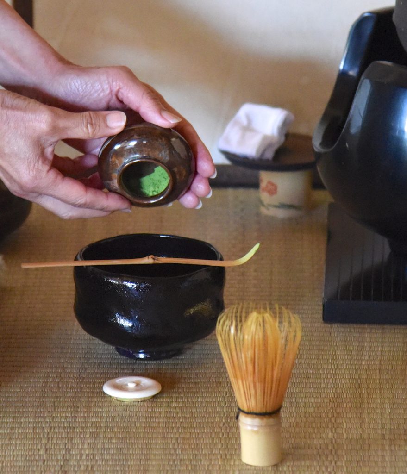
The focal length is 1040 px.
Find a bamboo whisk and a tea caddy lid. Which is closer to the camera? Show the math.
Bamboo whisk: pixel (259, 372), depth: about 67.0 cm
Tea caddy lid: pixel (132, 388), depth: about 76.9 cm
Depths: 67.0 < 76.9
Closer: bamboo whisk
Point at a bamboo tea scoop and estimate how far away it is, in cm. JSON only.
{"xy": [147, 260], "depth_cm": 76.7}
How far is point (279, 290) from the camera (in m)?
0.94
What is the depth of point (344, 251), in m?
0.97
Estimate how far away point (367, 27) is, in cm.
97.7
